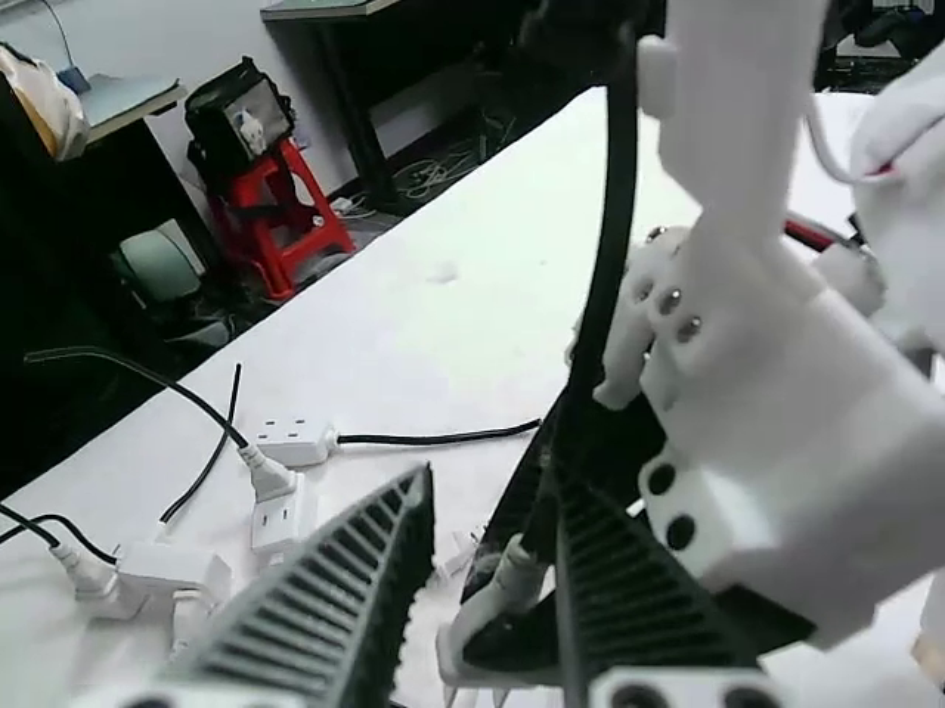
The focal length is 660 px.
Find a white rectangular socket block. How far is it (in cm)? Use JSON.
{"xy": [297, 441], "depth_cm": 41.3}
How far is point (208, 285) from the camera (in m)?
2.116
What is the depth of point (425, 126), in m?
2.728
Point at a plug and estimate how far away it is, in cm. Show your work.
Location: (110, 598)
Opposite edges: (50, 552), (133, 616)
Apparent size = √((133 − 50)² + (616 − 552)²) = 105 px
Physical size ≈ 5.6 cm
Depth = focal length × physical size / apparent size = 660 × 5.6 / 105 = 35.2 cm
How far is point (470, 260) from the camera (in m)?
0.571
